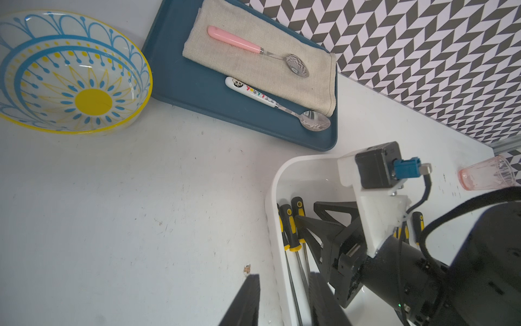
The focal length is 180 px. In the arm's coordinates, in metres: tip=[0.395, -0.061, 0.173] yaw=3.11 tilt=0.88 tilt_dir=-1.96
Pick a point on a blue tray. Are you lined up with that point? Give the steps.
Blue tray: pixel (190, 86)
Spot straight below the gripper: (223, 254)
Offset right in the image ≈ -0.069 m
Offset up in the image ≈ 0.225 m
Image right, in the arm's axes = (cos(yaw), sin(yaw)) = (cos(3.11), sin(3.11)) = (-1.000, 0.032)
Image up, in the arm's axes = (-sin(yaw), cos(yaw)) = (-0.032, -1.000)
Move = offset right × image right + offset up × image up = -0.069 × (-1.000, 0.032) + 0.225 × (-0.032, -1.000) = (0.062, -0.227) m
Target = tip + move = (0.395, -0.061) + (0.062, -0.227) = (0.457, -0.288) m
Length of the move = √(0.062² + (-0.227)²) = 0.235 m
Lined up (within 0.02 m)? 0.235 ≥ 0.02, so no
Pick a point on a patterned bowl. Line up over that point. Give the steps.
Patterned bowl: pixel (76, 74)
Spot straight below the gripper: (223, 254)
Offset right in the image ≈ -0.193 m
Offset up in the image ≈ 0.197 m
Image right, in the arm's axes = (cos(yaw), sin(yaw)) = (cos(3.11), sin(3.11)) = (-1.000, 0.032)
Image up, in the arm's axes = (-sin(yaw), cos(yaw)) = (-0.032, -1.000)
Move = offset right × image right + offset up × image up = -0.193 × (-1.000, 0.032) + 0.197 × (-0.032, -1.000) = (0.187, -0.203) m
Target = tip + move = (0.395, -0.061) + (0.187, -0.203) = (0.582, -0.264) m
Length of the move = √(0.187² + (-0.203)²) = 0.276 m
Lined up before moving (within 0.02 m)? 0.276 ≥ 0.02, so no
